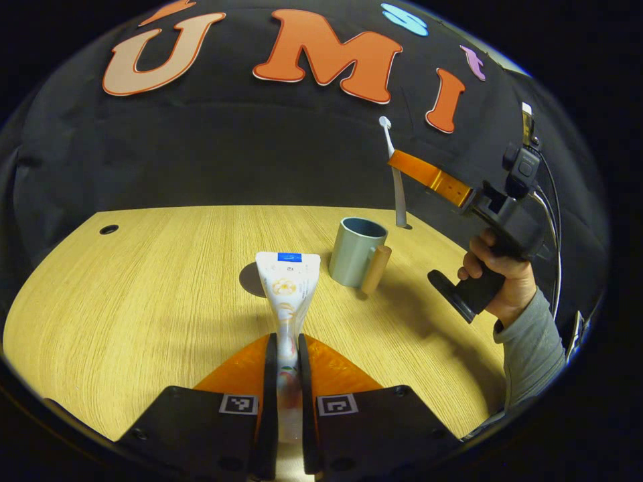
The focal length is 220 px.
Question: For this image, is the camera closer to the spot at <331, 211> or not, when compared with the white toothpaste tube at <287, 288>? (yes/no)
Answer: No.

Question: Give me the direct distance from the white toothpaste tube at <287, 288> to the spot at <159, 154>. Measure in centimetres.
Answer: Approx. 56.4 cm.

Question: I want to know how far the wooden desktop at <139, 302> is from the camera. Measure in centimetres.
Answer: Approx. 21.6 cm.

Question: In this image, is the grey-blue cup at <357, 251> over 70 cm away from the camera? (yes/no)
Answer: No.

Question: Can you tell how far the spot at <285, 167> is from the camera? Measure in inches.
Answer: Approx. 22.7 in.

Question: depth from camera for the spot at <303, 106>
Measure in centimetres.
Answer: Approx. 46.0 cm.

